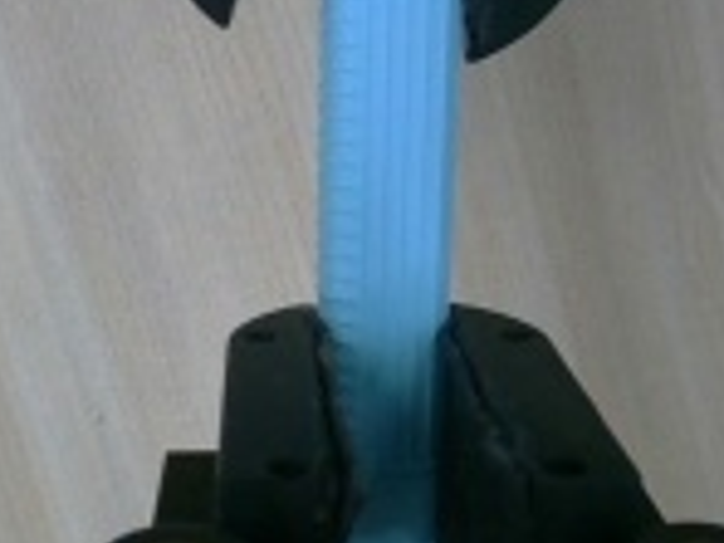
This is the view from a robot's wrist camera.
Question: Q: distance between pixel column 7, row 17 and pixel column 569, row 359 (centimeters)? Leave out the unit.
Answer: 11

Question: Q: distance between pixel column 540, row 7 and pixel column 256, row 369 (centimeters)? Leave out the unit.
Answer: 4

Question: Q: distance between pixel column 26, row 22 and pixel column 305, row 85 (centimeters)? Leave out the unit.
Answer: 5

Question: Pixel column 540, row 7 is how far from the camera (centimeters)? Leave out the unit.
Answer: 10

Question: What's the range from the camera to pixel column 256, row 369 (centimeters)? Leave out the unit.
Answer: 8

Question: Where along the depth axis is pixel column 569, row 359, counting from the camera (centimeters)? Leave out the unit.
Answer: 19

